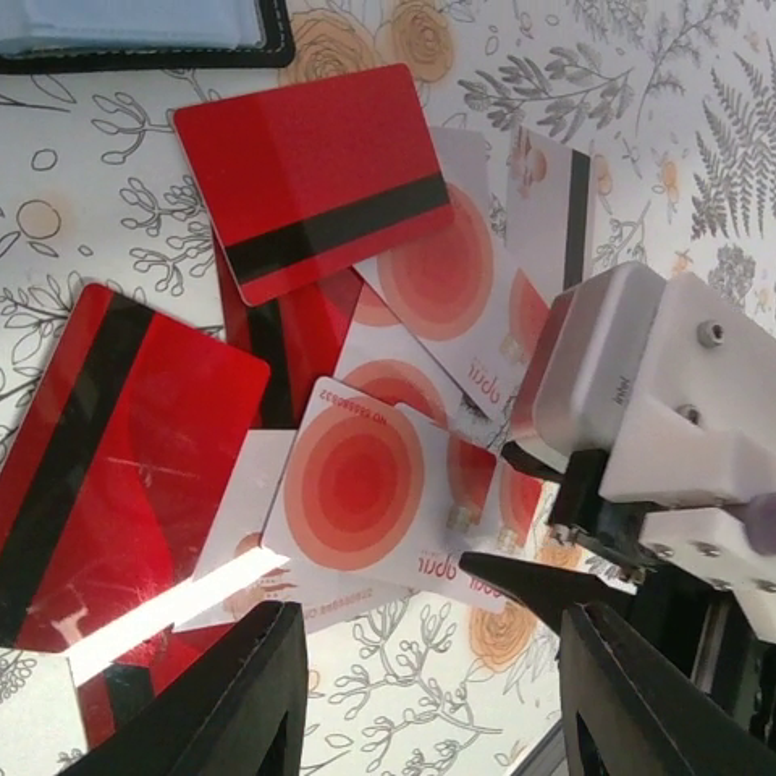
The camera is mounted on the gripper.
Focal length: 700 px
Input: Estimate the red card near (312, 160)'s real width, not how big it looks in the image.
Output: 5.3 centimetres
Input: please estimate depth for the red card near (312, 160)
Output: 20.5 centimetres
